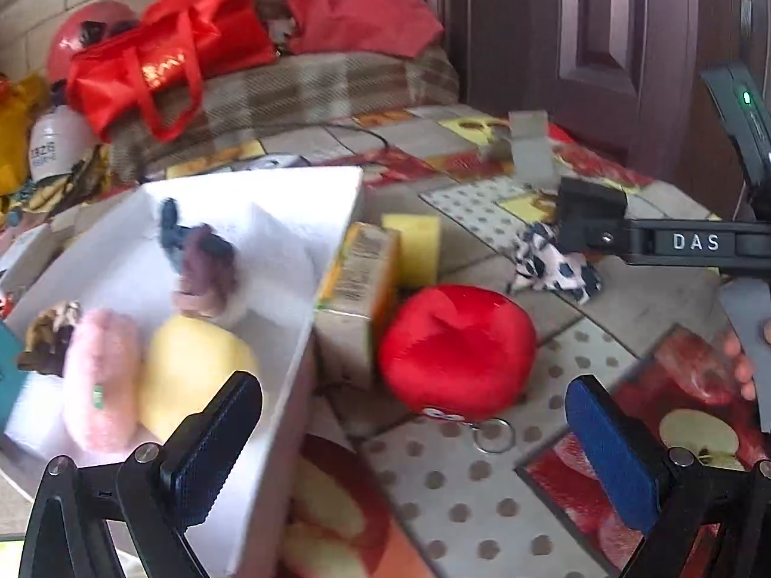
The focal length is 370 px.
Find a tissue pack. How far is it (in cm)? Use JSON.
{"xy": [361, 276], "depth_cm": 16.4}
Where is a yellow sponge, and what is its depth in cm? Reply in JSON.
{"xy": [194, 371], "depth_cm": 13.4}
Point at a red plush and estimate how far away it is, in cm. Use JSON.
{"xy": [457, 351], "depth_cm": 13.8}
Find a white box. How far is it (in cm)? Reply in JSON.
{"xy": [305, 365], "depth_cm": 14.4}
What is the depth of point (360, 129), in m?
0.530
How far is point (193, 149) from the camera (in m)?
0.558
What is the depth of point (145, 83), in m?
0.433
